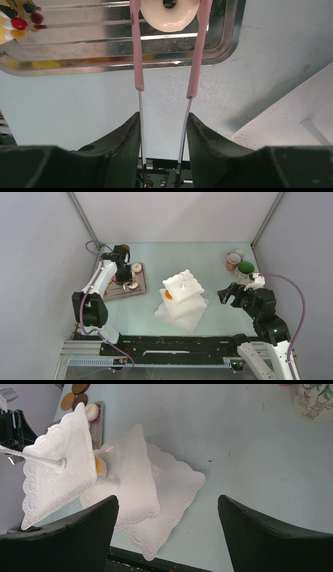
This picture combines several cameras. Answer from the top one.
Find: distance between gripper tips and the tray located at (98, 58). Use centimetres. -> 15.9 cm
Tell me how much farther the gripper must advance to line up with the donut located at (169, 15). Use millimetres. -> 95 mm
